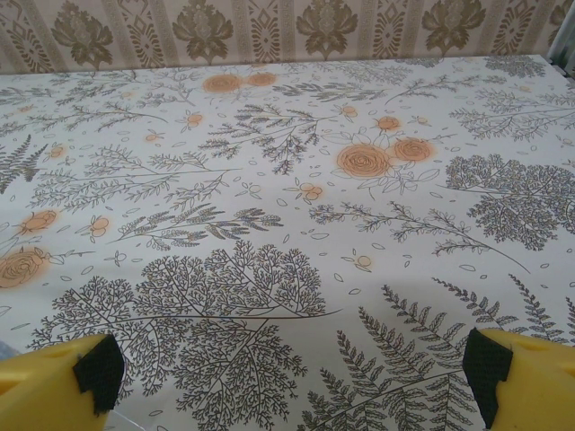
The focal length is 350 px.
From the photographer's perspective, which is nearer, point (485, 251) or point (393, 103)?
point (485, 251)

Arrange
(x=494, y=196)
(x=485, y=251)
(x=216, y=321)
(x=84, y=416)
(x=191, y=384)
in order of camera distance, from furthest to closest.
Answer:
1. (x=494, y=196)
2. (x=485, y=251)
3. (x=216, y=321)
4. (x=191, y=384)
5. (x=84, y=416)

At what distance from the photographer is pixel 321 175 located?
0.259 metres

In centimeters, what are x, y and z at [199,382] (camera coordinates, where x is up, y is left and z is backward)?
(-7.9, 4.3, -16.4)

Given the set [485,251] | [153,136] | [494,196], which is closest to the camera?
[485,251]

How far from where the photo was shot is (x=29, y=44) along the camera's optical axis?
16.18 inches

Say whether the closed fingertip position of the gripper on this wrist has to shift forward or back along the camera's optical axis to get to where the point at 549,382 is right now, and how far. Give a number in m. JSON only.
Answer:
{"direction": "back", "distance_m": 0.028}

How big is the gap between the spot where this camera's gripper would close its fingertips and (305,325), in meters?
0.091

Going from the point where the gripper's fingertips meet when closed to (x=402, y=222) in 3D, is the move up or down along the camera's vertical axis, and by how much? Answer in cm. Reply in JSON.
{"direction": "up", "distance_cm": 3.1}

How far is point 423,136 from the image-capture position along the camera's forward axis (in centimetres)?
28.5

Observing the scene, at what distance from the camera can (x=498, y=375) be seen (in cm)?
8.1

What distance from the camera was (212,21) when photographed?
1.286 feet

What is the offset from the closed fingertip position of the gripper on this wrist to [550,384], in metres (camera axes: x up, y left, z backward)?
(0.004, -0.048, 0.028)

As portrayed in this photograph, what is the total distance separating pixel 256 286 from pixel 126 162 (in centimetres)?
16.1

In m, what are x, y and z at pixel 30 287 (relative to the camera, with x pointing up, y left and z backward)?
(-0.043, 0.152, -0.203)

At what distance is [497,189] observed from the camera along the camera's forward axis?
0.243 meters

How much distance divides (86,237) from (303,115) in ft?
0.650

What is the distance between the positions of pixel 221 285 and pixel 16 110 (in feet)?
0.998

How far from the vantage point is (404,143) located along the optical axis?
28.1 centimetres

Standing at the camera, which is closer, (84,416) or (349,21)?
(84,416)

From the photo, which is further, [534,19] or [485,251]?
[534,19]

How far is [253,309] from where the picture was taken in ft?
0.620

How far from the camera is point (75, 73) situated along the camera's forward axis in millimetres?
391

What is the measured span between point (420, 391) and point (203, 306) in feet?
0.378

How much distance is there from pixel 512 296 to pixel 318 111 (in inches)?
8.30

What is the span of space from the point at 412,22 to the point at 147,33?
0.991 ft

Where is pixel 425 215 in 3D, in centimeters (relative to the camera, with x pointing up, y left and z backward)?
(0.0, -8.8, -22.8)
